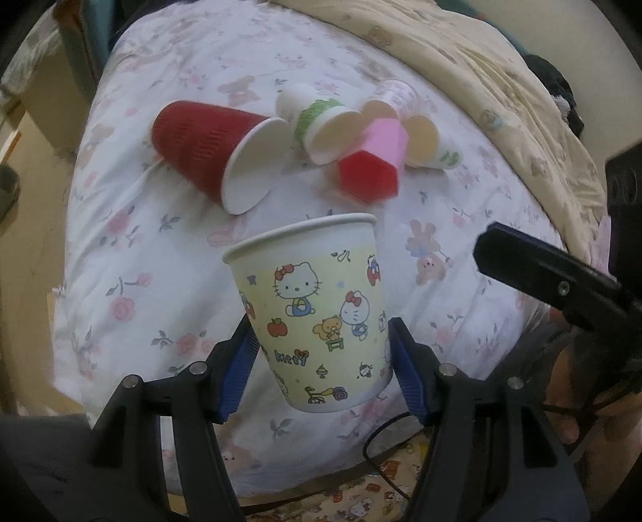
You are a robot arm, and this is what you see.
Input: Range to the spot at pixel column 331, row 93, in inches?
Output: 12.1 inches
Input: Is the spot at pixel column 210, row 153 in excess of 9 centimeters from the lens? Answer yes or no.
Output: Yes
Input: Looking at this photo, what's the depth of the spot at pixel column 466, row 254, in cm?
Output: 27.7 centimeters
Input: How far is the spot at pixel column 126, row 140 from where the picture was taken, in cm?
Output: 18.0 centimeters
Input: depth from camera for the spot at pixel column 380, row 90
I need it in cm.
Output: 26.7 centimeters
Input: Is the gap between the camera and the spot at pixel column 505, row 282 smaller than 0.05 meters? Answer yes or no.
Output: No
